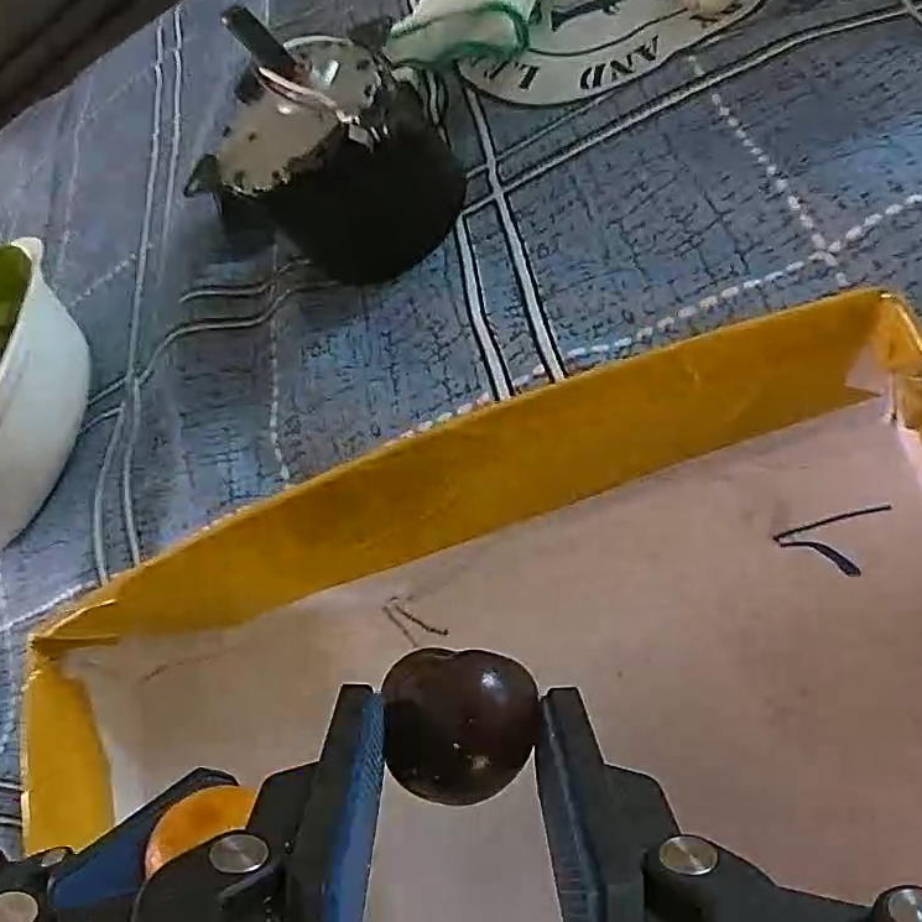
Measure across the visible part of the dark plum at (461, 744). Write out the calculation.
Physical span: about 2.6 cm
Opposite edges: (461, 650), (461, 806)
Apparent span = 806 - 650 = 156 px
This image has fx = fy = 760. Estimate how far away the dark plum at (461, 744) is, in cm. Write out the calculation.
Depth = focal length * physical span / apparent span = 760 * 2.6 / 156 = 12.7 cm
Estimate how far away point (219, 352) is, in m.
0.246
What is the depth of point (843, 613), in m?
0.130
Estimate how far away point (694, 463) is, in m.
0.151
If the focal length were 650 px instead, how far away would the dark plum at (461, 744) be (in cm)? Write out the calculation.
Depth = focal length * physical span / apparent span = 650 * 2.6 / 156 = 10.8 cm
